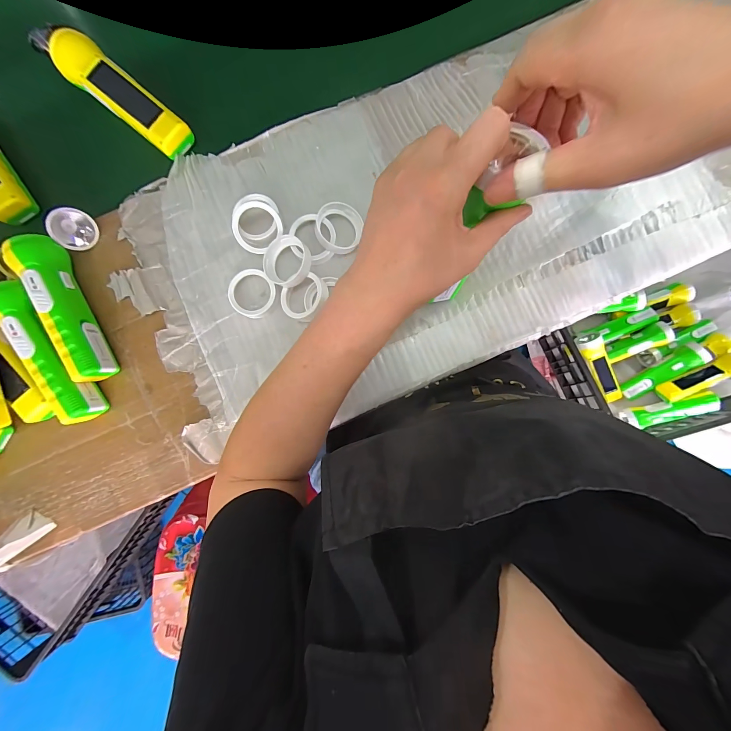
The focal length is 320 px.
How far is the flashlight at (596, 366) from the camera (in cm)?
75.3
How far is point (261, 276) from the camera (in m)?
0.341
